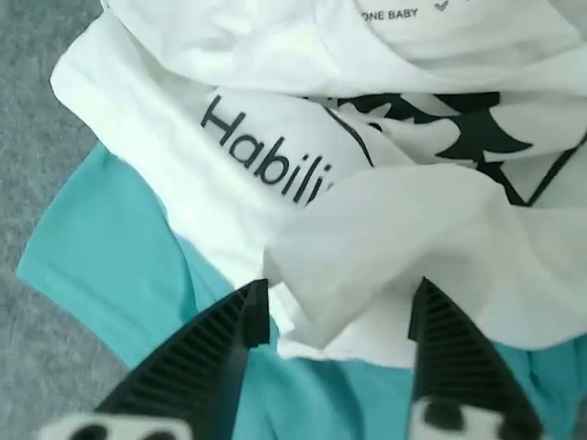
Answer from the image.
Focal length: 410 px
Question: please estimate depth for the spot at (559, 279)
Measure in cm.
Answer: 15.7 centimeters.

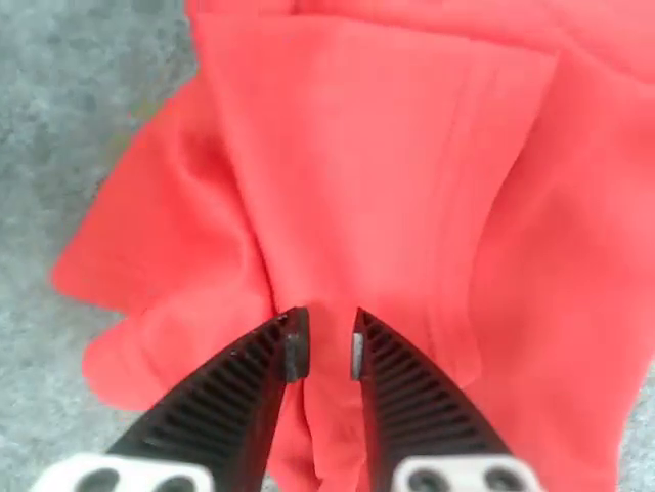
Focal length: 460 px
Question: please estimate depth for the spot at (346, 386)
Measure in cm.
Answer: 14.7 centimeters.

